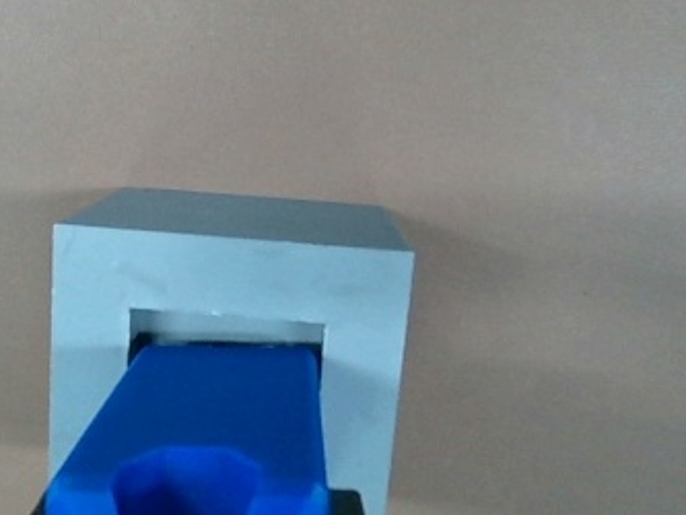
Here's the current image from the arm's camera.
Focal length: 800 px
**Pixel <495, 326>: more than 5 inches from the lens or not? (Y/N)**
Y.

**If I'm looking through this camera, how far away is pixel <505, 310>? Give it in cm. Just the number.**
28.6

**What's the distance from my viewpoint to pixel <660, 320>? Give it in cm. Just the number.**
29.0

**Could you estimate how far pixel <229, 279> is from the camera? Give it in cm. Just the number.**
19.7

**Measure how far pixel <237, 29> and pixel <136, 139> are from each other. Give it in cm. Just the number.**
5.0

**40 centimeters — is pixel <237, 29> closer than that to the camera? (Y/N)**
Y.

